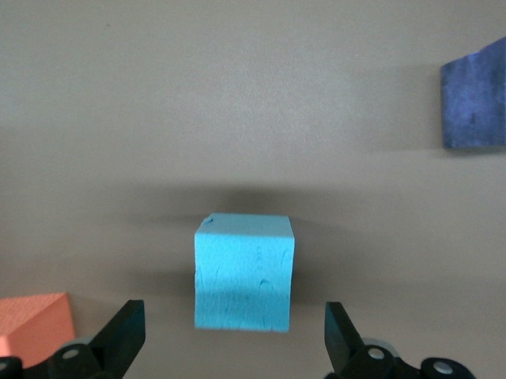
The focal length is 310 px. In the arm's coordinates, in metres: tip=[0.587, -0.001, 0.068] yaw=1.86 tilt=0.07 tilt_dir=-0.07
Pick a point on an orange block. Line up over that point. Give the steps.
Orange block: pixel (32, 324)
Going straight down, the gripper lands at: (238, 296)
Gap right in the image ~ -0.146 m
Gap up in the image ~ -0.032 m
Image right, in the arm's axes = (cos(yaw), sin(yaw)) = (cos(1.86), sin(1.86)) = (-0.285, 0.958)
Image up, in the arm's axes = (-sin(yaw), cos(yaw)) = (-0.958, -0.285)
Move = gap right * image right + gap up * image up = -0.146 * (-0.285, 0.958) + (-0.032) * (-0.958, -0.285) = (0.072, -0.131) m
Target = tip + move = (0.587, -0.001) + (0.072, -0.131) = (0.659, -0.132) m
Length of the move = sqrt(0.072**2 + (-0.131)**2) = 0.149 m
Lined up before the move (within 0.02 m)? 0.149 >= 0.02, so no
